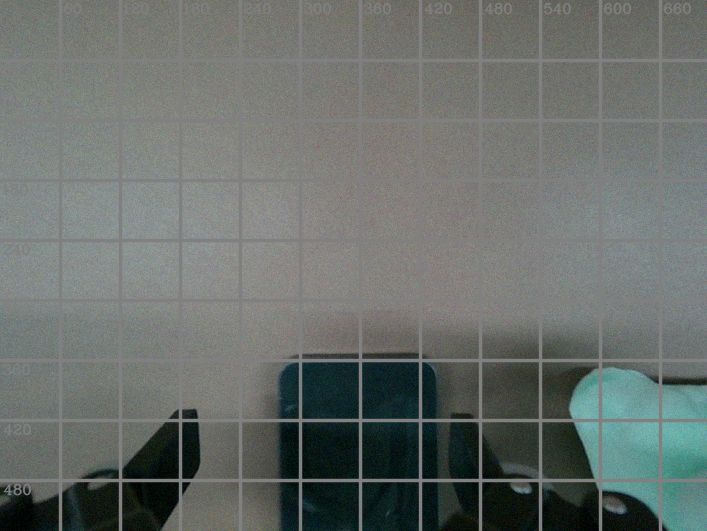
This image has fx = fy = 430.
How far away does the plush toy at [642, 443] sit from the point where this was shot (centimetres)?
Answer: 16.0
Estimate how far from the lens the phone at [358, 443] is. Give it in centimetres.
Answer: 19.5
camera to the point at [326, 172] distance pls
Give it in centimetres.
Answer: 20.6
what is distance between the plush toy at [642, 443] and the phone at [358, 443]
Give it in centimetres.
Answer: 11.4
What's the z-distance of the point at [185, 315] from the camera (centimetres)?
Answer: 20.5
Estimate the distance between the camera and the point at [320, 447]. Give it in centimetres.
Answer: 19.5
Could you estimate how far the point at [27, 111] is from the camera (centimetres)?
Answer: 20.9
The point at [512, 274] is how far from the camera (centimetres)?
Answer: 20.4
